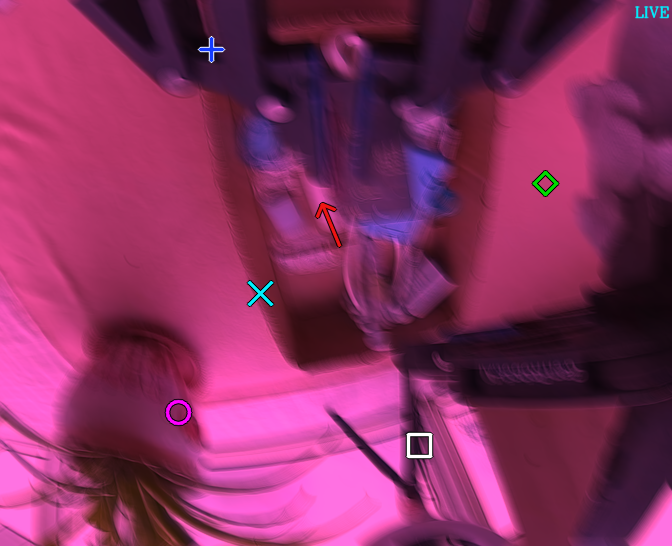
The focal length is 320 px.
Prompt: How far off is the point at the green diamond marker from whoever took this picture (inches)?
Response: 11.4 inches

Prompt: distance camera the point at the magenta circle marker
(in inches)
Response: 9.6 inches

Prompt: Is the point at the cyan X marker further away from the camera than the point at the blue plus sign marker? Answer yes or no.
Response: yes

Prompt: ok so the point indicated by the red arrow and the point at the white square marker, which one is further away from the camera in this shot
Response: the point at the white square marker

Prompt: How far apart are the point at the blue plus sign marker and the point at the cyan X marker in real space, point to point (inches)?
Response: 6.9 inches

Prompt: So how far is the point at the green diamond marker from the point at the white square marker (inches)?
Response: 15.3 inches

